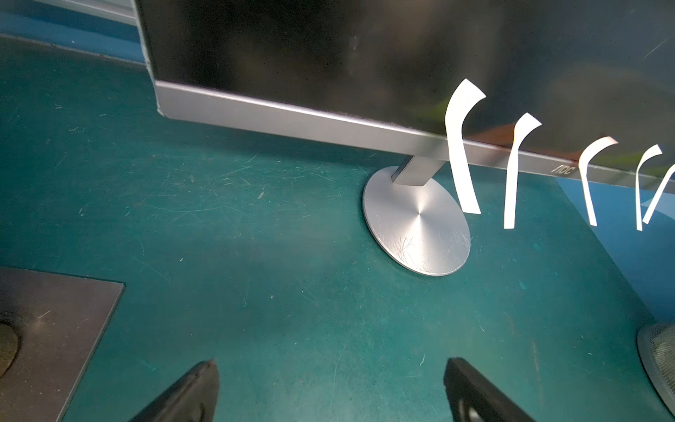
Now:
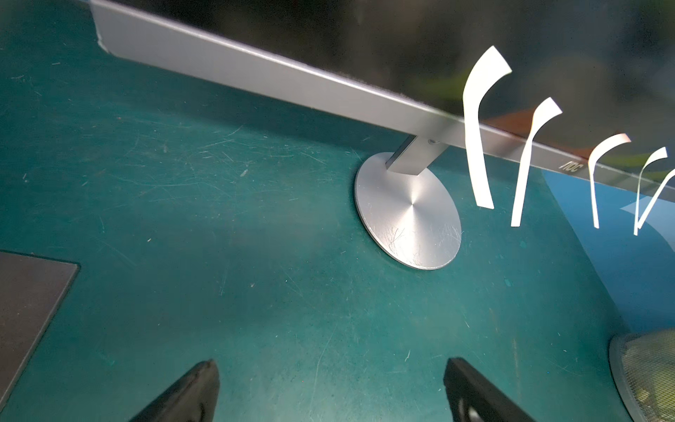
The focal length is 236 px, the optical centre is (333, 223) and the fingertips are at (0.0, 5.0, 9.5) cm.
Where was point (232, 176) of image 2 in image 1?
[250, 198]
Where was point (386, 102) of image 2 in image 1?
[379, 131]
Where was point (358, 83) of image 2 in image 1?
[355, 118]
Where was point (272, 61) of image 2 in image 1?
[284, 110]
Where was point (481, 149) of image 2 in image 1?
[467, 163]
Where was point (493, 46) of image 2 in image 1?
[466, 79]
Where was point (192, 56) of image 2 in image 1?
[224, 112]
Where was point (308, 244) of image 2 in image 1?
[321, 257]
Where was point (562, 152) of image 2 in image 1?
[551, 157]
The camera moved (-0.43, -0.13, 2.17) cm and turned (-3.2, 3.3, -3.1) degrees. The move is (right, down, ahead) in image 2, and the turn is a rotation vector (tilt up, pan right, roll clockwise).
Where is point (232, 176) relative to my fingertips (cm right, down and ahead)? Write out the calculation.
Match in image 1: (250, 198)
Lens distortion: small
Without the rotation = (250, 198) rotated by (3.2, -3.3, 3.1) degrees = (236, 179)
Parallax in x = 236 - 232 = 4 px, too small to triangulate
Estimated depth ≈ 28.1 cm
Right of the camera ≈ -12.1 cm
Down from the camera ≈ -5.4 cm
From the fingertips = (right, down, depth) - fingertips = (-12.1, -5.4, 28.1) - (0.0, 5.0, 9.5) = (-12.1, -10.4, 18.6) cm
Between the fingers? no
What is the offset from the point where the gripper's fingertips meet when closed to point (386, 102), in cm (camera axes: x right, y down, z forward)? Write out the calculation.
Match in image 1: (379, 131)
Lens distortion: small
Without the rotation = (379, 131) rotated by (3.2, -3.3, 3.1) degrees = (371, 119)
Parallax in y = 119 - 102 = 17 px
Pixels from centre = 119 - 223 = -104 px
Depth = (focal length · move down - pixels from centre · move ahead) / parallax = (236 · (-0.13) - (-104) · 2.17) / 17 = (-30.68 - (-225.68)) / 17 = 195 / 17 = 11.5 cm
Right of the camera ≈ 2.6 cm
Down from the camera ≈ -5.6 cm
From the fingertips = (right, down, depth) - fingertips = (2.6, -5.6, 11.5) - (0.0, 5.0, 9.5) = (2.6, -10.6, 2.0) cm
Between the fingers? no
